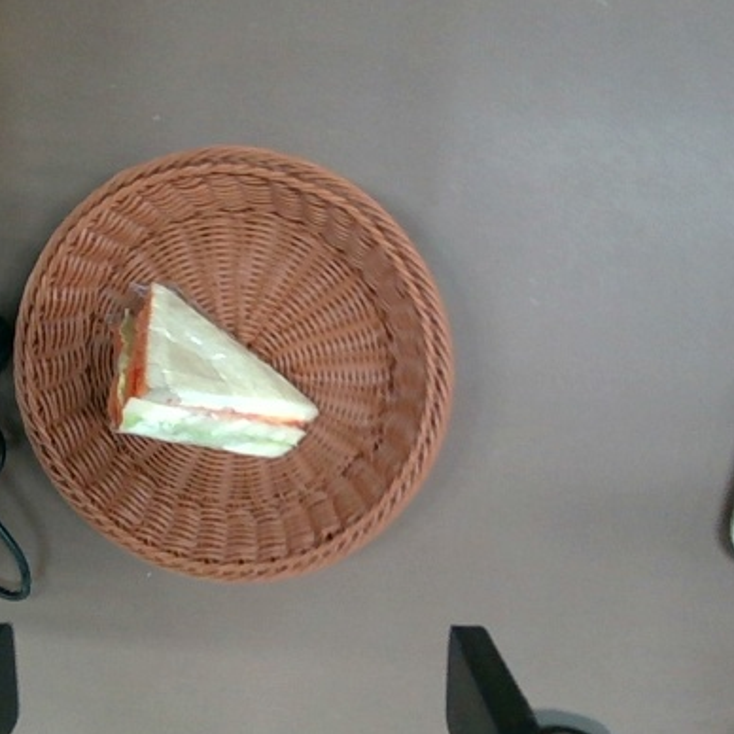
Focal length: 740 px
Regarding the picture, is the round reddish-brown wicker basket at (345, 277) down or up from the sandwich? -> Up.
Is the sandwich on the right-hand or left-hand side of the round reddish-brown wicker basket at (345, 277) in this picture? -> Left.
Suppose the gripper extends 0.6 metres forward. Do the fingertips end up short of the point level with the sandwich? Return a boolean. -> False
